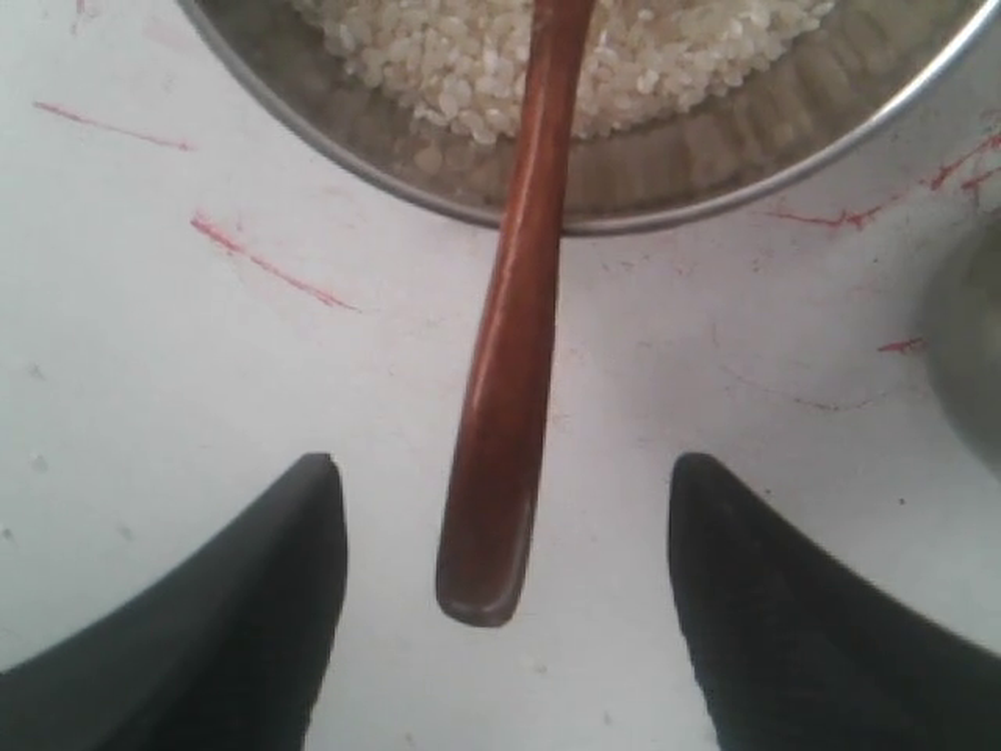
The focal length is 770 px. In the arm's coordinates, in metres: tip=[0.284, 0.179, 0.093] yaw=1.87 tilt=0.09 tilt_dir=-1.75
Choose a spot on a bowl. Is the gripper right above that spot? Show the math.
Bowl: pixel (626, 204)
Going straight down, the gripper lands at: (511, 526)
Error right in the picture ≈ 0.017 m
Error up in the picture ≈ 0.050 m
Picture right, in the arm's axes = (cos(yaw), sin(yaw)) = (cos(1.87), sin(1.87)) = (-0.295, 0.956)
Picture up, in the arm's axes = (-sin(yaw), cos(yaw)) = (-0.956, -0.295)
Move = error right × picture right + error up × picture up = 0.017 × (-0.295, 0.956) + 0.050 × (-0.956, -0.295) = (-0.053, 0.002) m
New position = tip + move = (0.284, 0.179) + (-0.053, 0.002) = (0.231, 0.181) m
Length of the move = √((-0.053)² + 0.002²) = 0.053 m
Lined up (within 0.02 m)? 0.053 ≥ 0.02, so no
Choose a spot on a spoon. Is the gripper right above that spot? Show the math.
Spoon: pixel (504, 391)
Going straight down, the gripper lands at: (511, 526)
Error right in the picture ≈ -0.002 m
Error up in the picture ≈ 0.023 m
Picture right, in the arm's axes = (cos(yaw), sin(yaw)) = (cos(1.87), sin(1.87)) = (-0.295, 0.956)
Picture up, in the arm's axes = (-sin(yaw), cos(yaw)) = (-0.956, -0.295)
Move = error right × picture right + error up × picture up = -0.002 × (-0.295, 0.956) + 0.023 × (-0.956, -0.295) = (-0.021, -0.009) m
New position = tip + move = (0.284, 0.179) + (-0.021, -0.009) = (0.263, 0.170) m
Length of the move = √((-0.021)² + (-0.009)²) = 0.023 m
Lined up (within 0.02 m)? 0.023 ≥ 0.02, so no
